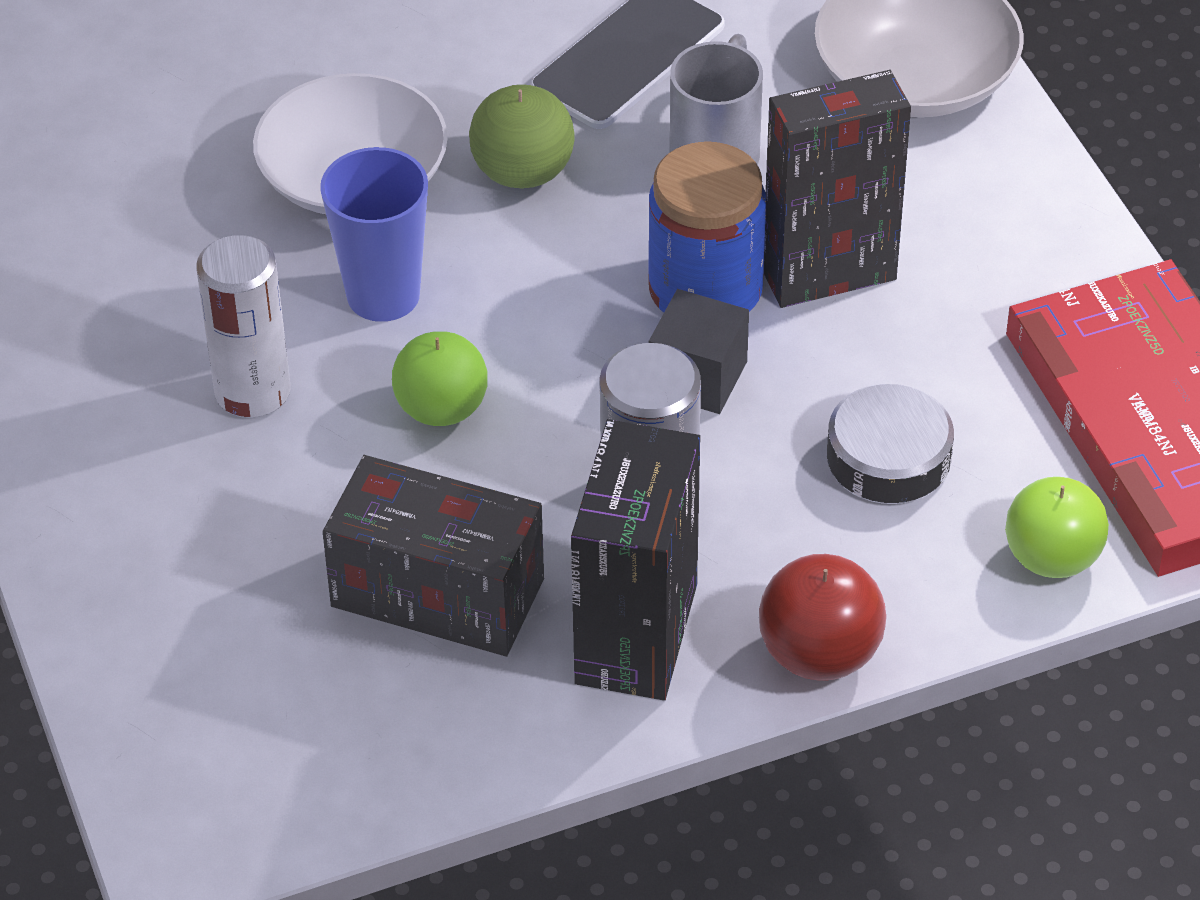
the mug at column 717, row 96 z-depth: 2.49 meters.
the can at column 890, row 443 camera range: 2.25 meters.
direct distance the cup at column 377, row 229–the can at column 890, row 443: 0.38 meters.
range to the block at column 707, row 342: 2.29 meters.
